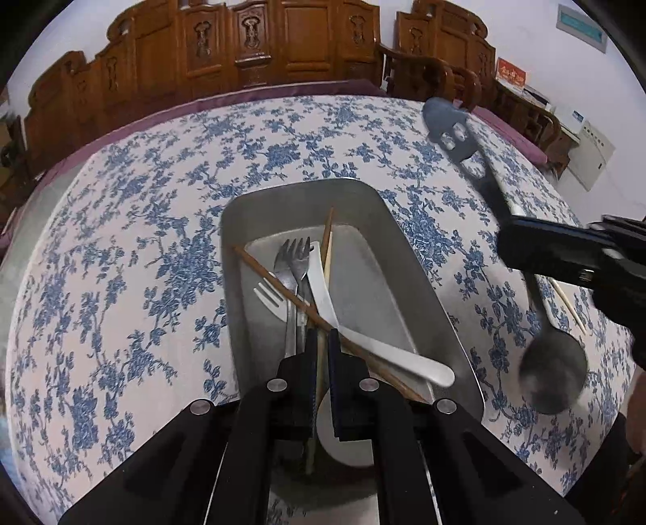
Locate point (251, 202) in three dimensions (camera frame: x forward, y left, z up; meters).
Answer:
(0.185, 0.057, 0.057)

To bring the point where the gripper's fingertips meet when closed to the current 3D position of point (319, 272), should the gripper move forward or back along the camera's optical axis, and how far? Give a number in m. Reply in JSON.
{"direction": "forward", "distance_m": 0.047}

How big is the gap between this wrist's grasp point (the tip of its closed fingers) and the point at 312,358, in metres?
0.03

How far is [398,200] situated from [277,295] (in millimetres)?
175

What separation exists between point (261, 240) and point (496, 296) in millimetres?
236

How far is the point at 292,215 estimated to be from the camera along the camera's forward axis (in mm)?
213

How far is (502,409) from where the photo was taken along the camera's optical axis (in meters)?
0.14

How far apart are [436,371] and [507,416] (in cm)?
10.5

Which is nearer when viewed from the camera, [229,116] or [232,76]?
[229,116]

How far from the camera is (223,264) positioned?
0.15 m

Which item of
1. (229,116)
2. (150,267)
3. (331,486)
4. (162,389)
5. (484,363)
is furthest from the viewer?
(229,116)

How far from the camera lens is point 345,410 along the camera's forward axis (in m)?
0.07

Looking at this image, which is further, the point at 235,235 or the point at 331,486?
the point at 235,235

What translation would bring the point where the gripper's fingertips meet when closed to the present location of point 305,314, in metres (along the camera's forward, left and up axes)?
(0.035, 0.012, 0.008)

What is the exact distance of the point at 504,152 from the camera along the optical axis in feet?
1.33

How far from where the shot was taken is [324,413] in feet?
0.39

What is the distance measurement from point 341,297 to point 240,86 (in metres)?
1.13

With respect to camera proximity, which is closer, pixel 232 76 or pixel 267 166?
pixel 267 166

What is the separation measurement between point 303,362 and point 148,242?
0.23m

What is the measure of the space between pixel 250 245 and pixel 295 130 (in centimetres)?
24.8

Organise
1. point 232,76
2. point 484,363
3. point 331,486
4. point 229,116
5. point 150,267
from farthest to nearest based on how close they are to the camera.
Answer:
point 232,76, point 229,116, point 150,267, point 484,363, point 331,486

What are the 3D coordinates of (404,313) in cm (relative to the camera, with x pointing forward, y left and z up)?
(18.7, -6.4, -3.1)

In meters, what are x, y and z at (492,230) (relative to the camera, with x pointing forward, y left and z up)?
(0.253, -0.211, 0.055)

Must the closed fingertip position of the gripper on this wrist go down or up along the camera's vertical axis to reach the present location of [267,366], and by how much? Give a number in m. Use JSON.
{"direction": "down", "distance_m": 0.029}

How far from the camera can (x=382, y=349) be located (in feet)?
0.50

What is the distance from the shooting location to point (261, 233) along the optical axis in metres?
0.22

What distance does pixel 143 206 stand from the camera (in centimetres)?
25.1
